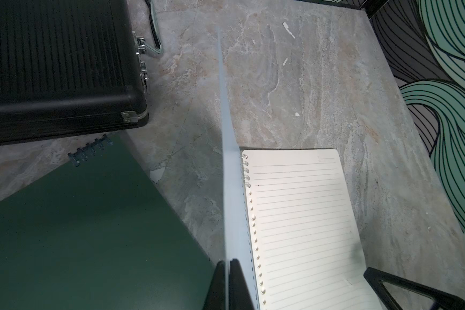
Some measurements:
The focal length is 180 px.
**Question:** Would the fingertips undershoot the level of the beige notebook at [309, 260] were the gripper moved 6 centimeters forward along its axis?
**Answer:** Yep

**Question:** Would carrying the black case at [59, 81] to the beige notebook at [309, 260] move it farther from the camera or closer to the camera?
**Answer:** farther

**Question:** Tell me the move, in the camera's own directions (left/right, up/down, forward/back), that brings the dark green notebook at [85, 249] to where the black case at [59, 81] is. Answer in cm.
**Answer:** left: 0.8, up: 15.4, back: 2.0

